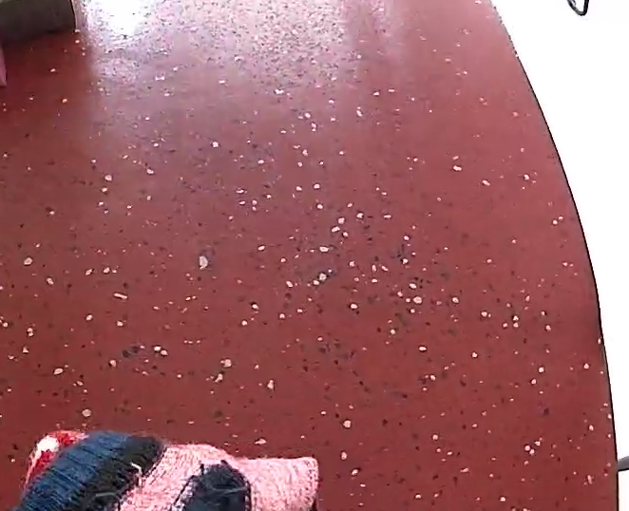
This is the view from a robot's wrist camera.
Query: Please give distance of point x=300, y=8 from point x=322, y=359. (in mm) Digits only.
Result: 246
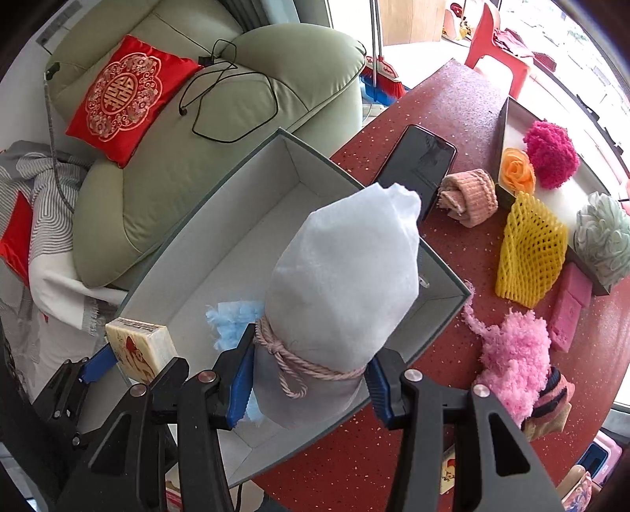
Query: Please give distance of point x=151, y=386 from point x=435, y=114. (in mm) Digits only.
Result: 429
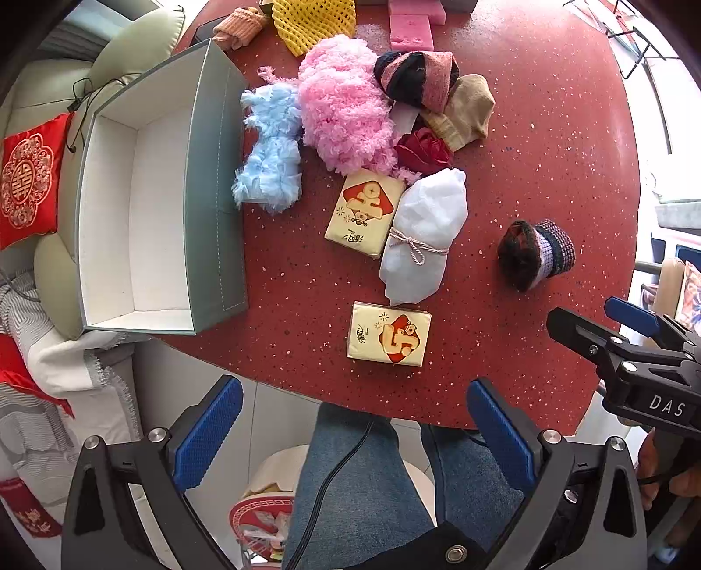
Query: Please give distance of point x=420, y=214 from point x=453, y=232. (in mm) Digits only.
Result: 29
